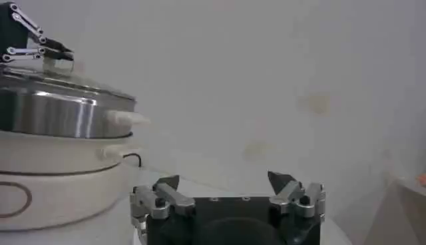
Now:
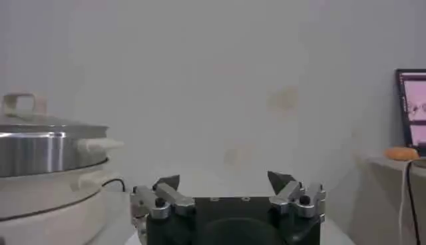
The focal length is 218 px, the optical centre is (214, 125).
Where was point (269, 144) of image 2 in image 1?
[292, 146]
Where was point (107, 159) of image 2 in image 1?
[131, 133]
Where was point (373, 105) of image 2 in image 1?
[415, 124]
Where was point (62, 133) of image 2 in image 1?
[94, 101]
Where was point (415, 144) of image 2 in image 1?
out of view
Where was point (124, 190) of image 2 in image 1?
[140, 166]
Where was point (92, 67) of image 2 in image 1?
[127, 40]
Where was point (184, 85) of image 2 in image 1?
[215, 71]
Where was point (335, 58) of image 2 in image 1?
[381, 67]
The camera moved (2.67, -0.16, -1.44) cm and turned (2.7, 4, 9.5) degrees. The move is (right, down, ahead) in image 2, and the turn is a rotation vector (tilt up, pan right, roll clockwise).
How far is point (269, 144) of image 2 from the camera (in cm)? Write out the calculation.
Same point in image 1: (292, 146)
Lens distortion: small
Corrected for the turn = (292, 146) rotated by (-2.7, -4, -9.5) degrees = (279, 144)
Parallax in x = 279 - 269 = 10 px
Pixels from centre = 279 - 214 = 65 px
Depth = (focal length · move right - pixels from centre · move ahead) / parallax = (218 · 2.67 - 65 · (-1.44)) / 10 = (582.06 - (-93.6)) / 10 = 675.66 / 10 = 67.6 cm
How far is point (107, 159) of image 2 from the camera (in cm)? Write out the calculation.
Same point in image 1: (131, 133)
Lens distortion: small
Corrected for the turn = (131, 133) rotated by (-2.7, -4, -9.5) degrees = (116, 159)
Parallax in x = 116 - 107 = 9 px, too small to triangulate
Depth ≈ 45.3 cm
